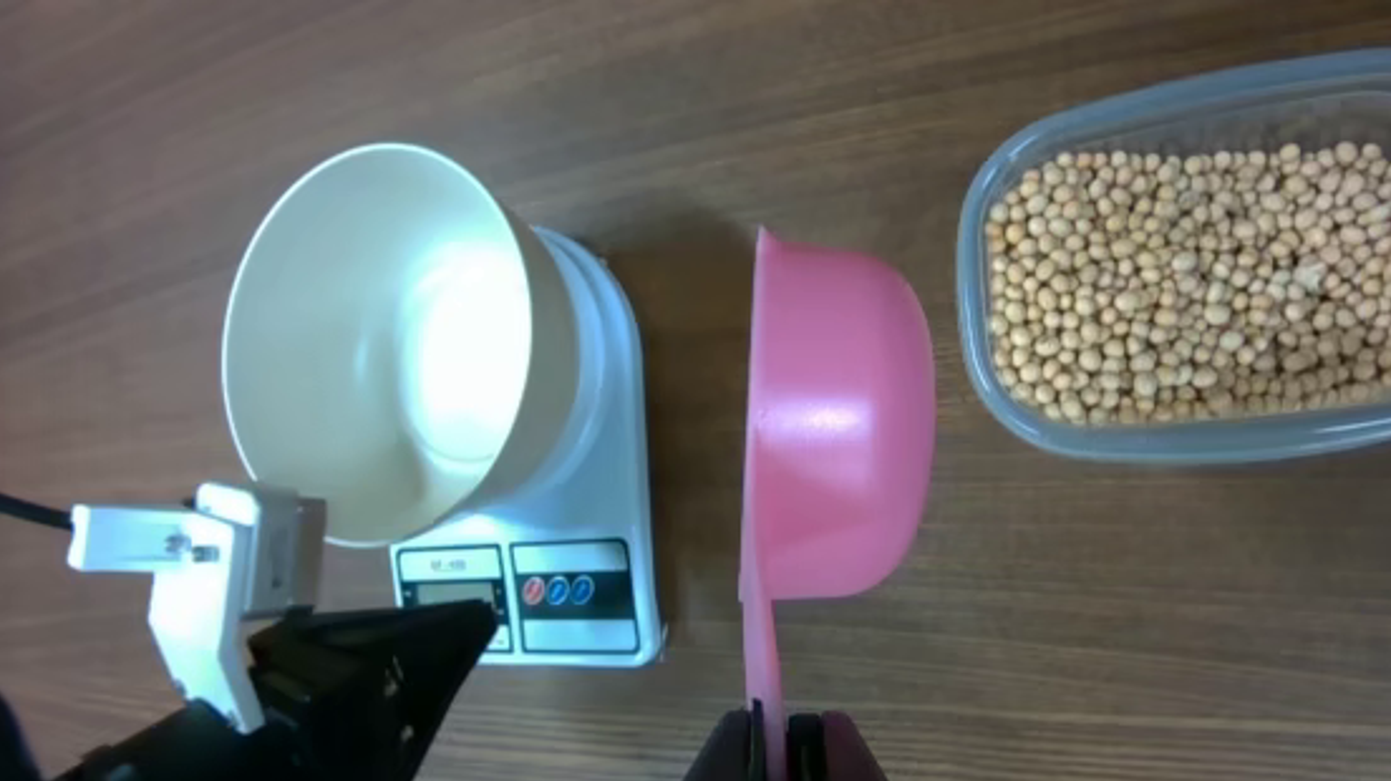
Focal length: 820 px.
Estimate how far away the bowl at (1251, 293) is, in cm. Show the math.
Physical size ~ 12.2 cm
Endpoints: (1220, 72), (1275, 457)
Size in the image = sqrt((1275 - 1220)**2 + (457 - 72)**2) = 389 px
Depth = focal length * physical size / size in the image = 820 * 12.2 / 389 = 25.7 cm
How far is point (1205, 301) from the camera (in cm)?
27.7
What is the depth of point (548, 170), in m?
0.434
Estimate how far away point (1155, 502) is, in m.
0.323
